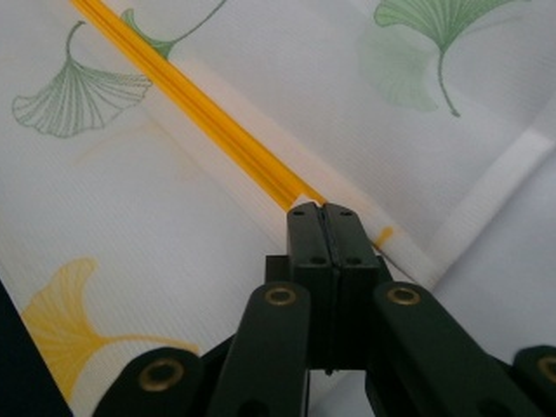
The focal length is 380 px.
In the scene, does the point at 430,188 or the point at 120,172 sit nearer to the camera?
the point at 430,188

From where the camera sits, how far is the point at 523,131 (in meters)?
0.12

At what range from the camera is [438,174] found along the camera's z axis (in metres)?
0.13

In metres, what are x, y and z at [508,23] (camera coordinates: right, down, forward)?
(0.081, -0.065, 0.129)

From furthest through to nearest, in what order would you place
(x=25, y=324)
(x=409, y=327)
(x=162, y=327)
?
(x=25, y=324) → (x=162, y=327) → (x=409, y=327)

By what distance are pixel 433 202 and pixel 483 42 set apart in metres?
0.06

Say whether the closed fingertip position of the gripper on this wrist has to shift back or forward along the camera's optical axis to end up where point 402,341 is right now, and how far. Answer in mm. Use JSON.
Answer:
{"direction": "back", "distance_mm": 55}

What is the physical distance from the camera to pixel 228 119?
0.510 feet

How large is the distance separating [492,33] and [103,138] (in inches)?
6.08

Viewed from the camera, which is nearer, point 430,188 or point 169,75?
point 430,188

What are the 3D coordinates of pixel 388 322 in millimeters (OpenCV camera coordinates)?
(18, 19, 62)

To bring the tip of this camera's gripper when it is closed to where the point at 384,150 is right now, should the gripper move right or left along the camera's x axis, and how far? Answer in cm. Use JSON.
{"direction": "right", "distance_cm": 2.6}

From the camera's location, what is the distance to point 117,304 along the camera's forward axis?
0.376 ft

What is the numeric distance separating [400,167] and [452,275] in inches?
1.53

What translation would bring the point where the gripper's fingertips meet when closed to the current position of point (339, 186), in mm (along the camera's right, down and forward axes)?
(9, -14, 13)

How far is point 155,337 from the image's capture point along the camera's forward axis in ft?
0.35

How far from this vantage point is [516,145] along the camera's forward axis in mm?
122

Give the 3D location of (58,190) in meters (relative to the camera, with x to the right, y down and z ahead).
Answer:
(-0.087, -0.007, 0.151)

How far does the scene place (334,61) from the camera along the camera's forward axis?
0.481 ft

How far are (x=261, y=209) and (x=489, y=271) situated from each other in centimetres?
7.5

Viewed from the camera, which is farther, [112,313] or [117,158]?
[117,158]

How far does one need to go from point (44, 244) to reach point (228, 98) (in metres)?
0.09

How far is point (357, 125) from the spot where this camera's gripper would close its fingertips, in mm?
49

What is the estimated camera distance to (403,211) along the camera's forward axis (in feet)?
0.36

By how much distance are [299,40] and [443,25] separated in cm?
5.5

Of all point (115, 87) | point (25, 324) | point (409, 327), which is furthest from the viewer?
point (115, 87)

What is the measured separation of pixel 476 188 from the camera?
122 mm
